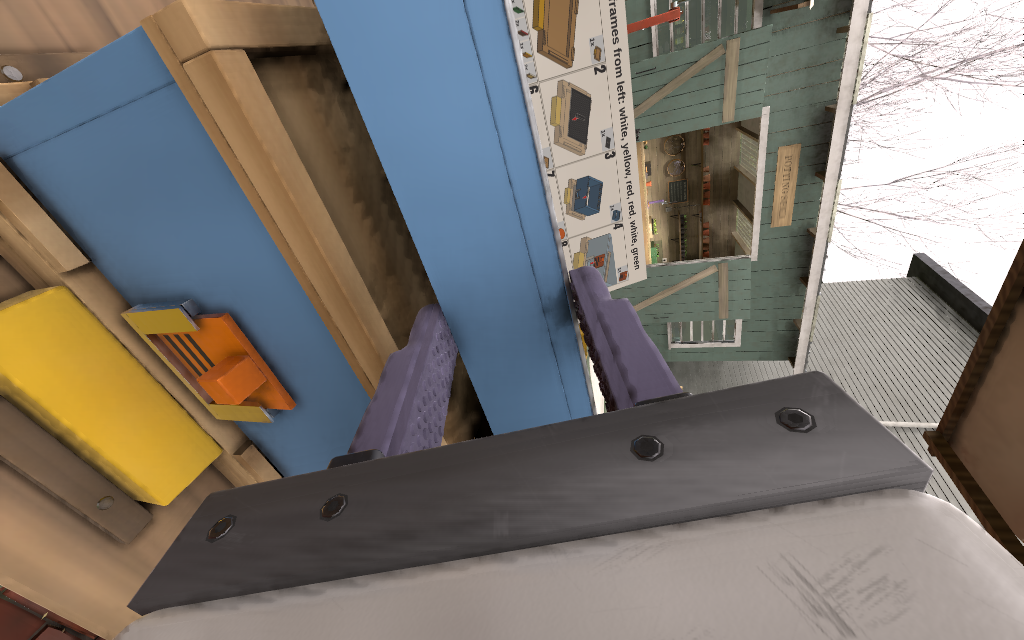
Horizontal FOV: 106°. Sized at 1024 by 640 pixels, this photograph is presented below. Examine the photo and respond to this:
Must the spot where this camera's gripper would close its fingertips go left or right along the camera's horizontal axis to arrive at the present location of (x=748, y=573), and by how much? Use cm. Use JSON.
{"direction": "right", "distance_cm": 2.5}

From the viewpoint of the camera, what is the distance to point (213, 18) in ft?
0.361

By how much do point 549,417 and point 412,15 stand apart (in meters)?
0.149

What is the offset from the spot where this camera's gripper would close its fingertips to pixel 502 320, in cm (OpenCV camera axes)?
(-0.3, 0.5, -0.6)

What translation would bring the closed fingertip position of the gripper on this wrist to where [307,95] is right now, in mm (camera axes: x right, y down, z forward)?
(-82, -85, 3)

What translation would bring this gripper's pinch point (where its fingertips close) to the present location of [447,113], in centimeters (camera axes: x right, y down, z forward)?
(-1.8, -5.5, -4.1)

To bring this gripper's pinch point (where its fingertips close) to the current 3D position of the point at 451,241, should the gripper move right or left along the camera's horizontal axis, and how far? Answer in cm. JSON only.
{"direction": "left", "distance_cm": 2.0}

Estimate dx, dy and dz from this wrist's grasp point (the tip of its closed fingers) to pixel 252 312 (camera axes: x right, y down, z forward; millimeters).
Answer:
(-118, 1, 24)

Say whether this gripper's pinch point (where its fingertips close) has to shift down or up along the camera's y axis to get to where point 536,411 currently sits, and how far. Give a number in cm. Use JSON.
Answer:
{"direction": "down", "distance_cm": 4.5}

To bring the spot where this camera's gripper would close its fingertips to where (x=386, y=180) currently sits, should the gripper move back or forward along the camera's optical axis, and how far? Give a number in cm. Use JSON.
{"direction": "forward", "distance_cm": 4.5}

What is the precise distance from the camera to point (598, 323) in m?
0.110

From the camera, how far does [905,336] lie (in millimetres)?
6248

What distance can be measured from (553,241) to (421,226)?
4.4cm

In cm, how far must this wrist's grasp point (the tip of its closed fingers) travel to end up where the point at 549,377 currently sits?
3.5

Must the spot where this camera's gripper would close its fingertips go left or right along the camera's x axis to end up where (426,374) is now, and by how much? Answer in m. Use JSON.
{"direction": "left", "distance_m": 0.025}

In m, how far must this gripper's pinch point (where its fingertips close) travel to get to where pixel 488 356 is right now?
0.022

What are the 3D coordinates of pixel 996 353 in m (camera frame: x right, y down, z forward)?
(1.798, 0.124, 1.440)

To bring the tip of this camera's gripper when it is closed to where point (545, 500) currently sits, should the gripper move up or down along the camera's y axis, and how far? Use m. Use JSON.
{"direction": "down", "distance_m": 0.030}

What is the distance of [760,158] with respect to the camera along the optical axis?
13.802 feet

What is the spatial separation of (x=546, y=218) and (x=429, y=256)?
0.042 m
